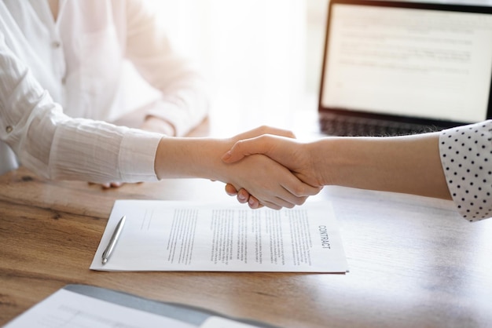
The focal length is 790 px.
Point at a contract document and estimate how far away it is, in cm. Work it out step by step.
Pixel: (222, 238)
Opposite edges: (104, 235), (340, 240)
Apparent span = sqrt((340 - 104)^2 + (240 - 235)^2) = 236 px
True span: about 29.5 cm
Depth = focal length * true span / apparent span = 790 * 29.5 / 236 = 98.8 cm
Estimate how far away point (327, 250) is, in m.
0.97
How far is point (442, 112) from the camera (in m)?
1.33
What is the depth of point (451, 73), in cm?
131.6
